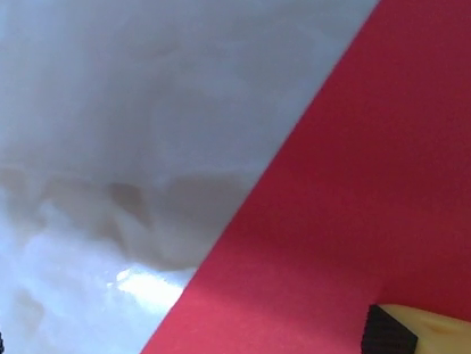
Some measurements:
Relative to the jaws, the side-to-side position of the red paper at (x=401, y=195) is 4 cm right.
